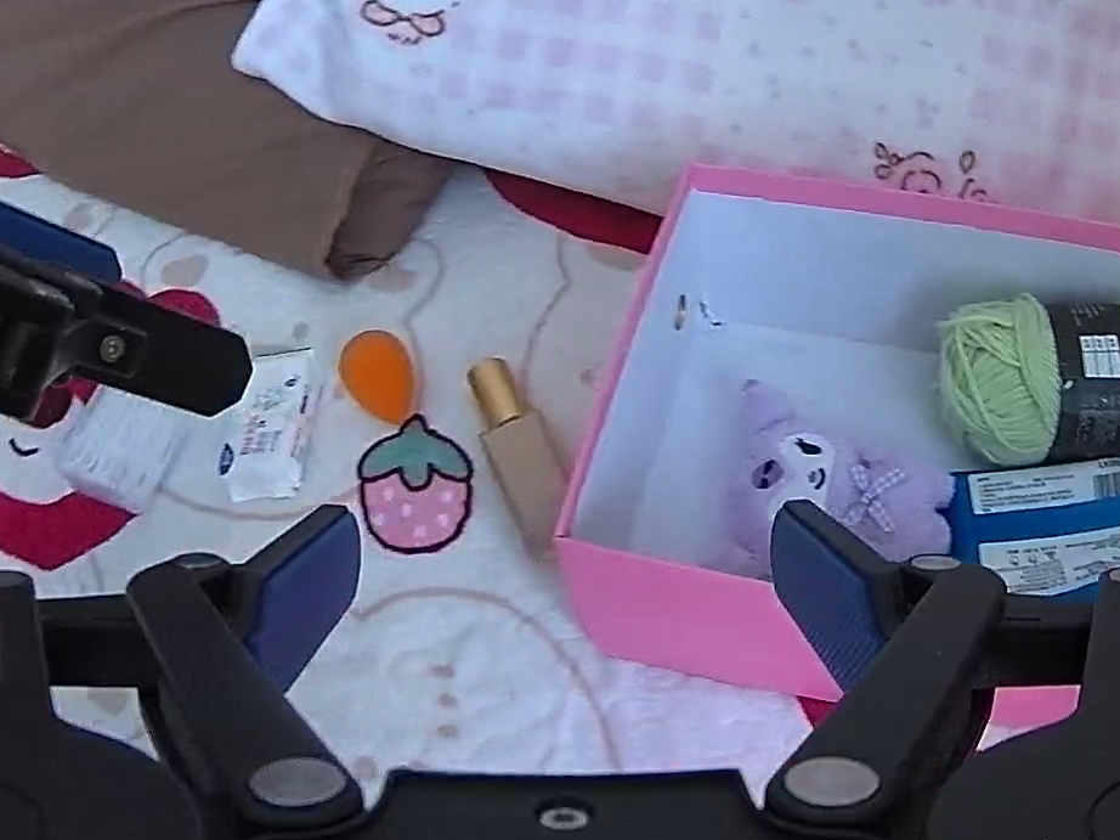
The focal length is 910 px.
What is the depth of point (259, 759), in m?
0.059
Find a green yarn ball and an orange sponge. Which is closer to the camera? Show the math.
Green yarn ball: pixel (1047, 382), depth ≈ 35.9 cm
Orange sponge: pixel (380, 376), depth ≈ 47.1 cm
Comparison: 35.9 < 47.1
Closer: green yarn ball
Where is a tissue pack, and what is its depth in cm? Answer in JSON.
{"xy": [125, 449], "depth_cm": 46.2}
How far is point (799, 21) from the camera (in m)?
0.457
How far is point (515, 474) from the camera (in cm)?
42.6
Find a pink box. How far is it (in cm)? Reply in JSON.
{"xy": [672, 607], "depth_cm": 31.4}
